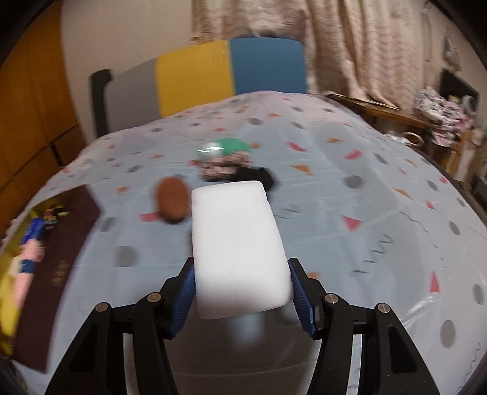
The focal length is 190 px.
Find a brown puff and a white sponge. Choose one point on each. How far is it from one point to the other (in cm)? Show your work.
Brown puff: pixel (171, 192), depth ≈ 20.7 cm
White sponge: pixel (242, 275), depth ≈ 10.2 cm
Difference across the image ≈ 10.1 cm
Depth difference = 20.7 − 10.2 = 10.5 cm
Distance = √(difference across the image² + depth difference²) = √(10.1² + 10.5²) = 14.6 cm
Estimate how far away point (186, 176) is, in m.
0.290
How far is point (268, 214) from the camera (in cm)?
12.8
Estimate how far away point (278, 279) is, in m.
0.101
